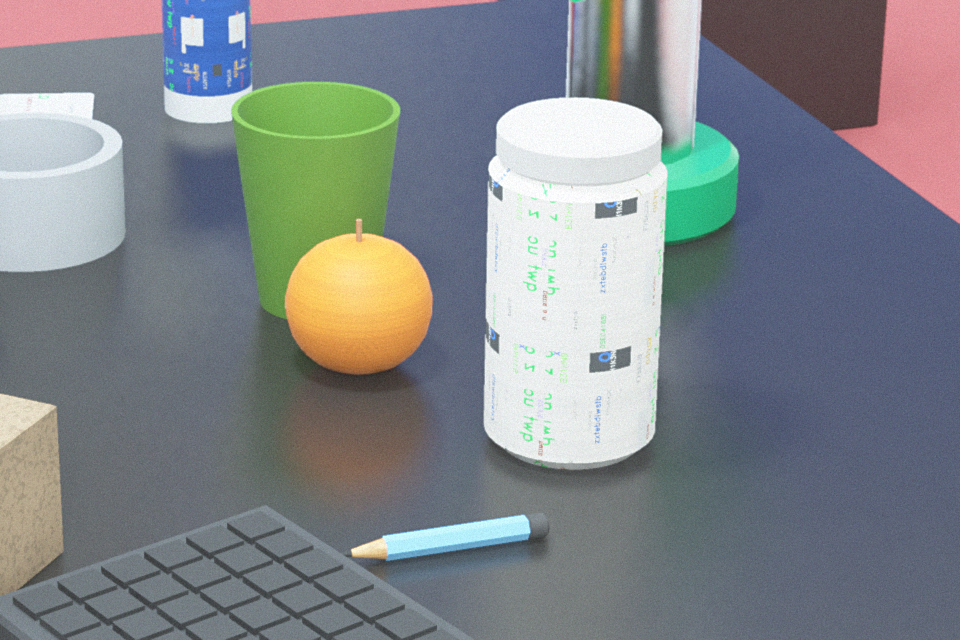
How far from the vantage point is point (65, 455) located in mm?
1169

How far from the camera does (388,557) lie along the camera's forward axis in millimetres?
1088

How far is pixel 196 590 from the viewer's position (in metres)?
1.036

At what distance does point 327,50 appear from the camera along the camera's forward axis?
1.662 metres

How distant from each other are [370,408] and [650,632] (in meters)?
0.219

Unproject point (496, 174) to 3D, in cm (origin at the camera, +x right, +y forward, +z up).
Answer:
(0.7, 113.4, 5.9)

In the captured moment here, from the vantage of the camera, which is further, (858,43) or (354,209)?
(858,43)

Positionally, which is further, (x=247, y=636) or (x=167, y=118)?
(x=167, y=118)

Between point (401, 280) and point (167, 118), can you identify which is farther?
point (167, 118)

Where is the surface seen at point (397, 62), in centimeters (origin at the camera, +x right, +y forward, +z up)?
(-4.8, 164.4, 15.1)

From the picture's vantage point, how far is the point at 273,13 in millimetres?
4057

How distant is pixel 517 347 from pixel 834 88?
2524 millimetres

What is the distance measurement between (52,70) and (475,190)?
0.305 m

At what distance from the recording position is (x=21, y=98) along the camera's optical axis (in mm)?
1572

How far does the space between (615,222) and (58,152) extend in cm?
40.0

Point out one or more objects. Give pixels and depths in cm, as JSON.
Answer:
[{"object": "jar", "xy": [574, 282], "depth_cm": 112.5}]

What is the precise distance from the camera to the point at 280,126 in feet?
4.325

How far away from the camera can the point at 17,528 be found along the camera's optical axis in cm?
105.5
